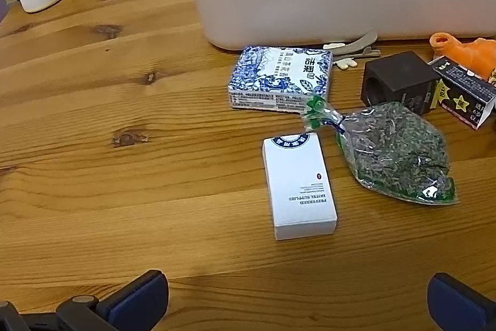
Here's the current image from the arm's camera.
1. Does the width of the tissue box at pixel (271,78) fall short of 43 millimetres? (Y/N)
N
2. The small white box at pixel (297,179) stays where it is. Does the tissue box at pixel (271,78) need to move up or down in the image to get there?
down
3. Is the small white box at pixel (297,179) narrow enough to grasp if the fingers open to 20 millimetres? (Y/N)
N
